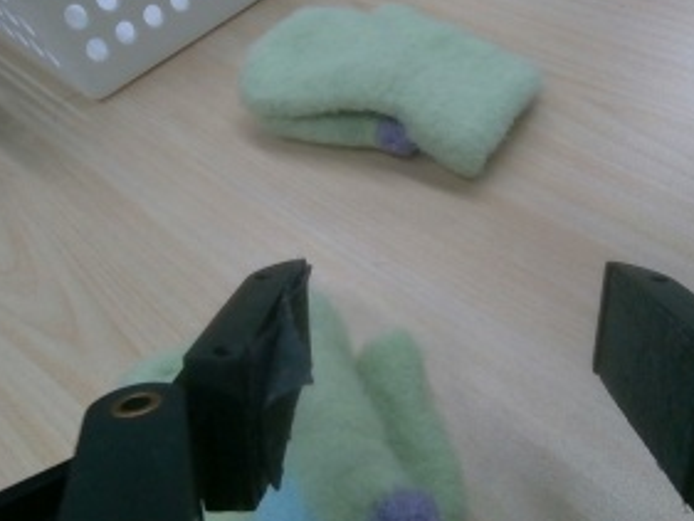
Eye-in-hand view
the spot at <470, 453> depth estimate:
0.140 meters
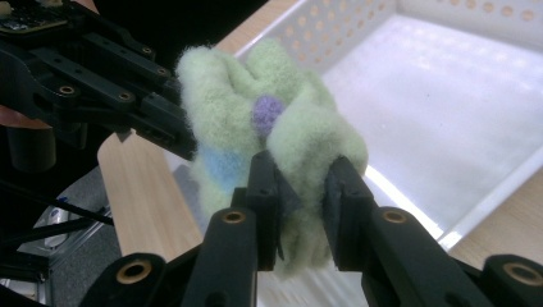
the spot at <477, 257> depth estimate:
0.171 meters
